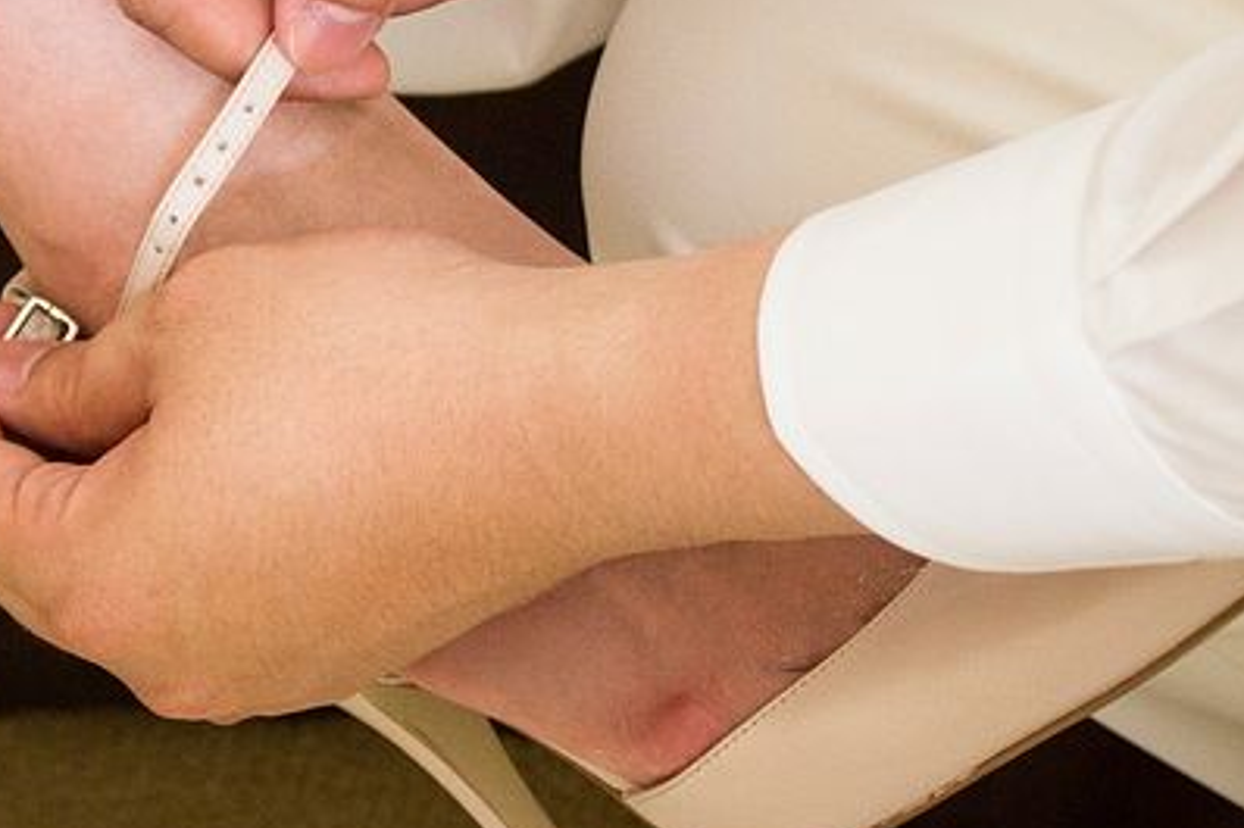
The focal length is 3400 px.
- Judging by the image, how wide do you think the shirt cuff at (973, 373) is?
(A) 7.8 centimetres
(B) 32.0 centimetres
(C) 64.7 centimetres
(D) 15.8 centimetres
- (A)
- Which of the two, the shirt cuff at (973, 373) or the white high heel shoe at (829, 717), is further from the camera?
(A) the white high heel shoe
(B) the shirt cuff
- (A)
